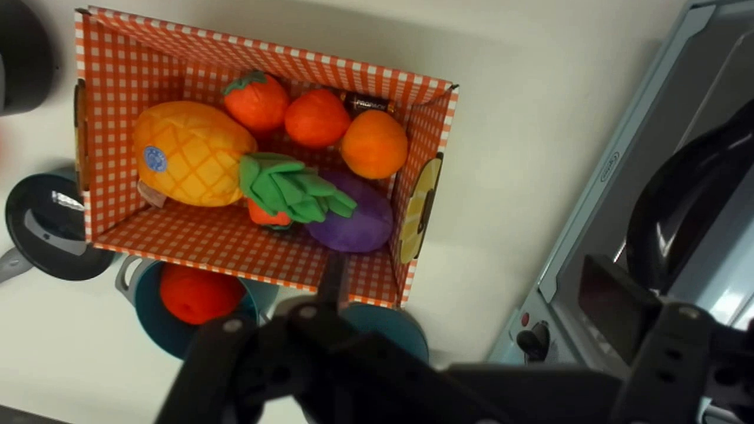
Operator: In the real world, how wide is the pineapple plush toy near (x=191, y=154)?
[1] 409 mm
[2] 881 mm
[3] 190 mm
[4] 88 mm
Robot: 4
Operator: How far is the purple toy near (x=359, y=226) from where the picture was taken?
[1] 356 mm
[2] 557 mm
Robot: 1
Operator: Of the lid near (x=59, y=235) and the pineapple plush toy near (x=191, y=154), which sits deeper in the scene?
[1] the pineapple plush toy
[2] the lid
Robot: 2
